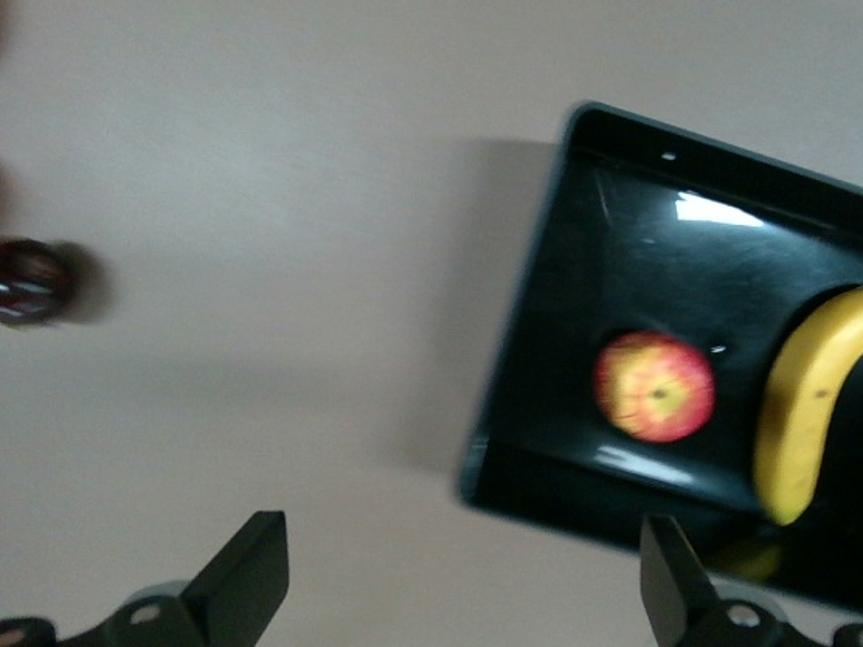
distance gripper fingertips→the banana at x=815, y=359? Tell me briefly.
Something like 32.6cm.
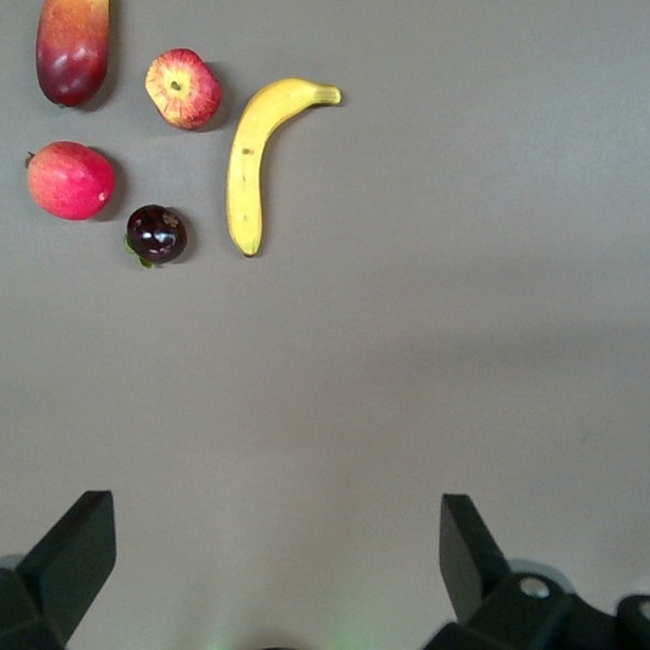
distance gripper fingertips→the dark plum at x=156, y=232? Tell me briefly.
Something like 44.1cm.
